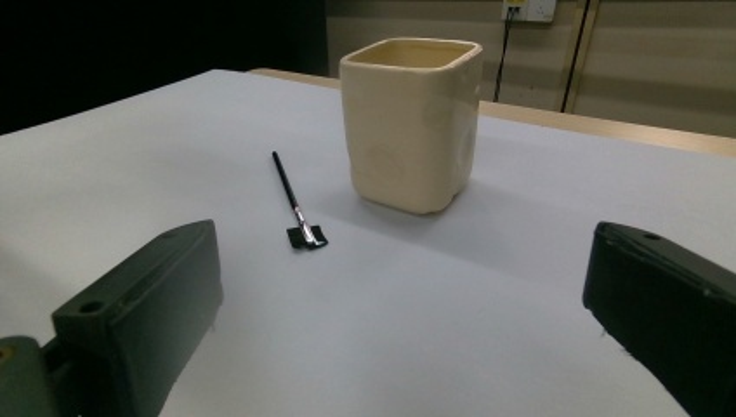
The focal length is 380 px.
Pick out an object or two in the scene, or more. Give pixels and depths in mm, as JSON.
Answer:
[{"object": "small brush", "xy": [292, 198], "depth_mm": 311}, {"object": "cup", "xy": [414, 122], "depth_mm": 236}]

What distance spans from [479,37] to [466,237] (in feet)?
4.440

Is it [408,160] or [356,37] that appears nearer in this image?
[408,160]

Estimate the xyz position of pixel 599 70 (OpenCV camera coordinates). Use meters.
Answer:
(0.782, -0.462, 1.251)

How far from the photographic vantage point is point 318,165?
362mm

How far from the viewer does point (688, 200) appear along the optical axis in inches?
10.91

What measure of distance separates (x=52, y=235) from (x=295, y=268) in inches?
8.30

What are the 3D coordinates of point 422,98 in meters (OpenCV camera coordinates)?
(0.034, -0.066, 0.226)

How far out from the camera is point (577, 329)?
0.642 feet

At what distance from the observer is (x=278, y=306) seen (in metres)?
0.223

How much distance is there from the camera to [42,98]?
0.730 meters

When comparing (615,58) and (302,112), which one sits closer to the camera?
(302,112)

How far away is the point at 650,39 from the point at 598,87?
0.188m

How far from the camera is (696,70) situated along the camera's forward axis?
1.115 m

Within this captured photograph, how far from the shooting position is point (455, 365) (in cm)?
18.4

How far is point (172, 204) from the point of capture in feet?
1.066

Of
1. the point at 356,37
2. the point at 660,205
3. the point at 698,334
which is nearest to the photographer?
the point at 698,334

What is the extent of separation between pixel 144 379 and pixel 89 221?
0.317m
